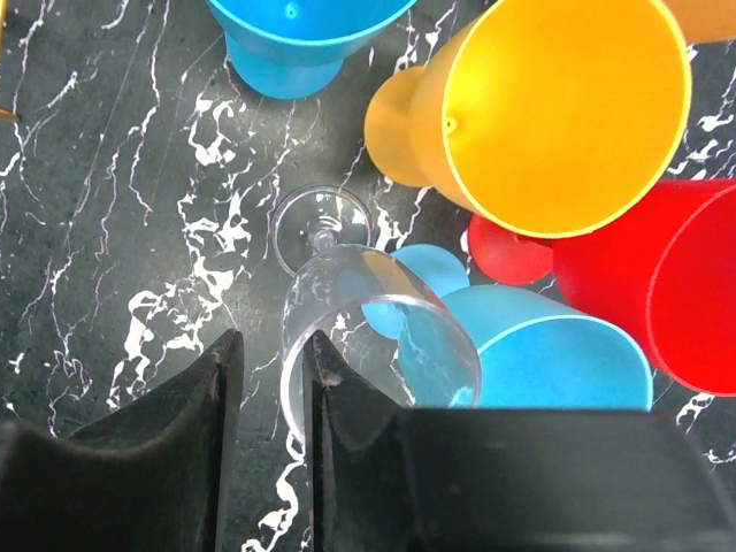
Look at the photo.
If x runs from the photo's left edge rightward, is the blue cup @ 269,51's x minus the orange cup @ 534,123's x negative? yes
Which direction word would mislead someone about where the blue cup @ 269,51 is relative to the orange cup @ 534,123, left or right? right
